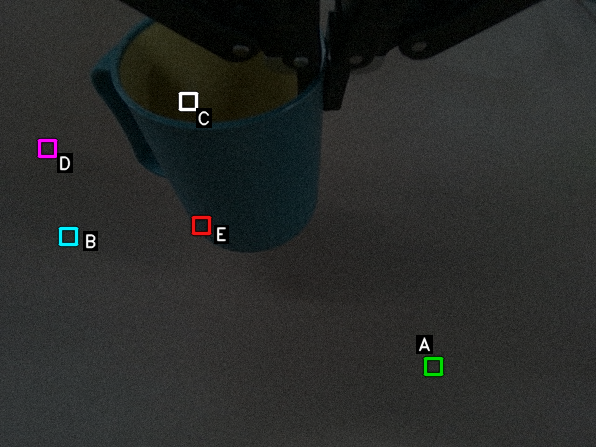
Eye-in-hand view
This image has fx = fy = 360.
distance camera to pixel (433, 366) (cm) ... 29.8
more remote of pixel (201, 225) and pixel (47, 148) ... pixel (47, 148)
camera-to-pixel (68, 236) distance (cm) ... 29.6
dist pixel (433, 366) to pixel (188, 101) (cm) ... 27.4
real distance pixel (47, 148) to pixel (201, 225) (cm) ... 24.2
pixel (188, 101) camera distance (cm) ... 19.3
